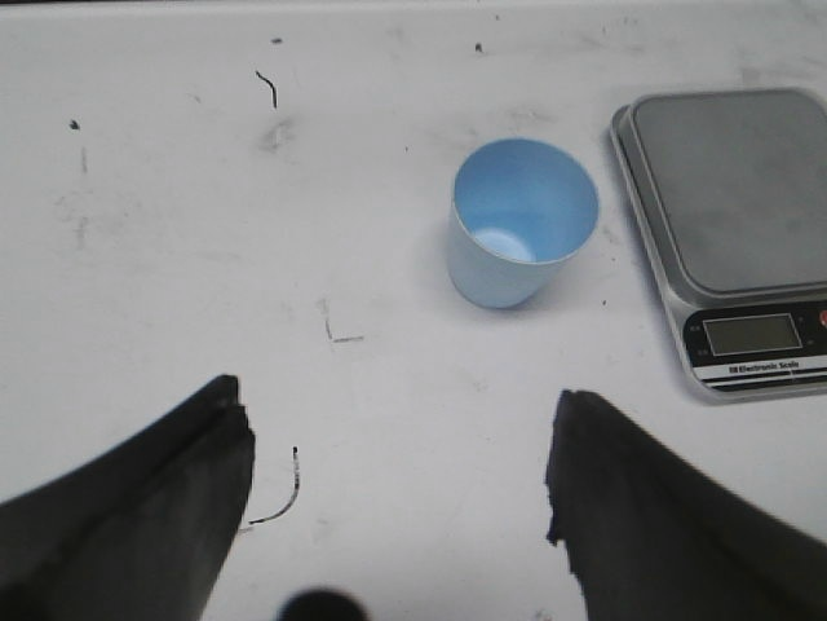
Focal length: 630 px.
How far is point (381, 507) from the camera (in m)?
0.326
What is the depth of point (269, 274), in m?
0.375
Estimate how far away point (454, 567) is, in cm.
31.7
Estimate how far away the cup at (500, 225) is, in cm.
35.0
